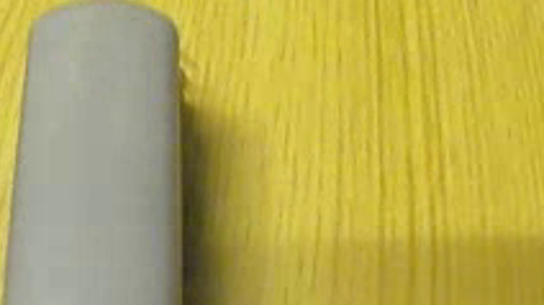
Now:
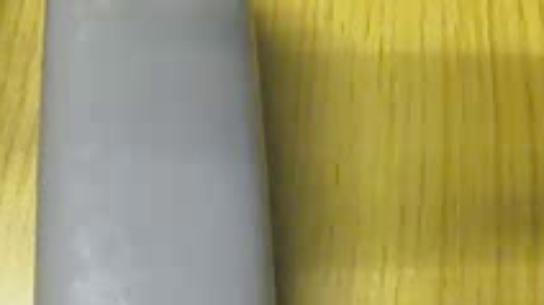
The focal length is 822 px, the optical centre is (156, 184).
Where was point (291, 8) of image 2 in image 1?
[214, 106]
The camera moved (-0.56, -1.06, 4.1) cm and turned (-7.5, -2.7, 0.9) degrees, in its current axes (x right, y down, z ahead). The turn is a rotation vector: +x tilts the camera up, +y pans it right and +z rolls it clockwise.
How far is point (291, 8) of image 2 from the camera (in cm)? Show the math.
Same point in image 1: (214, 106)
Lens distortion: too large to triangulate
Depth ≈ 19.2 cm
